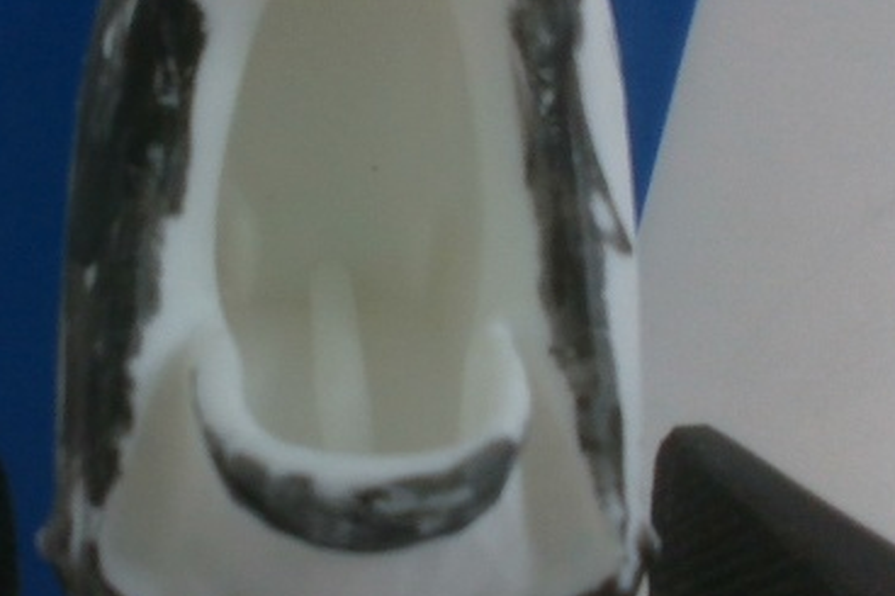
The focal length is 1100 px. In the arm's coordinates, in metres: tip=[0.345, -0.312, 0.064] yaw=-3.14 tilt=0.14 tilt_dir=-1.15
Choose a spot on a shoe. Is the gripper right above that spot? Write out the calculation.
Shoe: at (349, 251)
Going straight down, the gripper lands at: (353, 413)
Error right in the image ~ 0.001 m
Error up in the image ~ 0.033 m
Image right, in the arm's axes = (cos(yaw), sin(yaw)) = (cos(-3.14), sin(-3.14)) = (-1.000, -0.002)
Image up, in the arm's axes = (-sin(yaw), cos(yaw)) = (0.002, -1.000)
Move = error right * image right + error up * image up = 0.001 * (-1.000, -0.002) + 0.033 * (0.002, -1.000) = (-0.001, -0.033) m
New position = tip + move = (0.345, -0.312) + (-0.001, -0.033) = (0.344, -0.345) m
Distance to move = sqrt((-0.001)**2 + (-0.033)**2) = 0.033 m
Lined up (within 0.02 m)? 0.033 >= 0.02, so no
